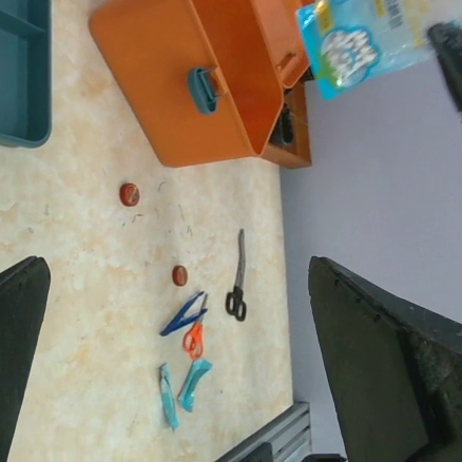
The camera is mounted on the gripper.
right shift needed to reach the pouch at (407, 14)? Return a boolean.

true

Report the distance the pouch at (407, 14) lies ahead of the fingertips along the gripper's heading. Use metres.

0.317 metres

